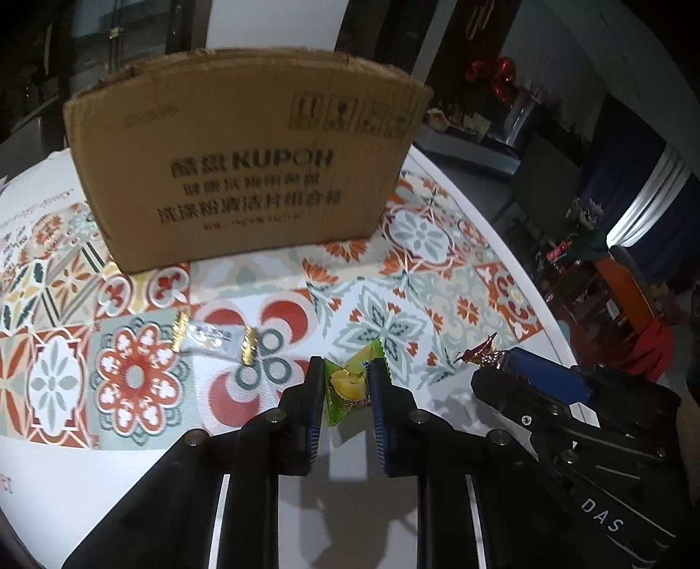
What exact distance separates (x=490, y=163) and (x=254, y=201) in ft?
9.458

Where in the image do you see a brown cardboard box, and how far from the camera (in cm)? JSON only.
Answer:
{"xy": [249, 174], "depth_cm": 14.9}

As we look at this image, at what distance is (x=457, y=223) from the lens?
0.320 meters

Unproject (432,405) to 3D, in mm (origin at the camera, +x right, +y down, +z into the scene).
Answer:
(61, 77, 174)

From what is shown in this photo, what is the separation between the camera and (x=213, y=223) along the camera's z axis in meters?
0.169

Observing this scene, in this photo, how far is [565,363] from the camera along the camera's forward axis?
0.227m

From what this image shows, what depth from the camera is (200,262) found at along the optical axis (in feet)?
0.642

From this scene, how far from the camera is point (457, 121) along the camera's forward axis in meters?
1.926

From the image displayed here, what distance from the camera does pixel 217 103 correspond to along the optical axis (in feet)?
0.329

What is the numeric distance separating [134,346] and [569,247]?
73.5 centimetres

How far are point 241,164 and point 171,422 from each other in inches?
6.43

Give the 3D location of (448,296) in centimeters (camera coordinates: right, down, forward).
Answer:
(9.4, -0.2, 23.8)

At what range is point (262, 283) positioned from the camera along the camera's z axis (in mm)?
199

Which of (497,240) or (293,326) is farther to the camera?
(497,240)

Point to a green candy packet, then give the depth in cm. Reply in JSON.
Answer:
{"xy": [347, 385], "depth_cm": 12.7}

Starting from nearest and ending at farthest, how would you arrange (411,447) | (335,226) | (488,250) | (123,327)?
1. (411,447)
2. (123,327)
3. (335,226)
4. (488,250)

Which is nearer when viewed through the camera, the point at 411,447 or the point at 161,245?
the point at 411,447

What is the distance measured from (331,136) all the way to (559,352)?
31.6 centimetres

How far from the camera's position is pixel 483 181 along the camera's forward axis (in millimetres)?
2386
